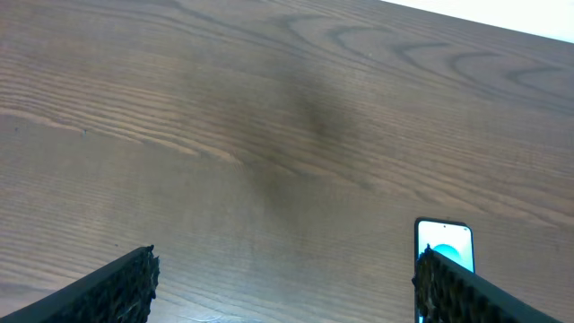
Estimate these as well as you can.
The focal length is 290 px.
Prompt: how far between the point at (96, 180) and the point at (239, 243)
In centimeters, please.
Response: 19.8 centimetres.

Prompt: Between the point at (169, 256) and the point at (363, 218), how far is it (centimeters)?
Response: 24.7 centimetres.

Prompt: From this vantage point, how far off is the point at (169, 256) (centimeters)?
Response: 34.6 centimetres.

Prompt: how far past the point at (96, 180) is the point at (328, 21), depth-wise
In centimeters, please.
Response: 12.1 centimetres.

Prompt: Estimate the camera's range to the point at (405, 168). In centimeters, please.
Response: 41.2 centimetres.

